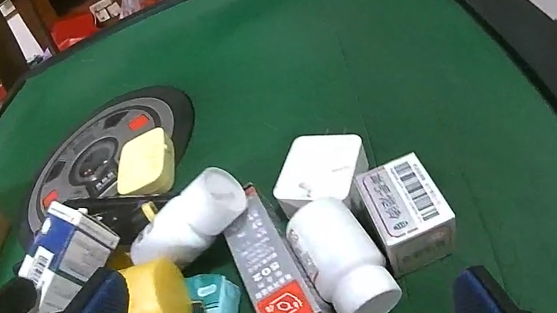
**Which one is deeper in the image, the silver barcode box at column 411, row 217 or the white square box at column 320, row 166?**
The white square box.

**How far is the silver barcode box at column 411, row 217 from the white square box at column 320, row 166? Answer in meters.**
0.072 meters.

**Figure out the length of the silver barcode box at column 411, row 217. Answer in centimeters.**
5.5 centimeters.

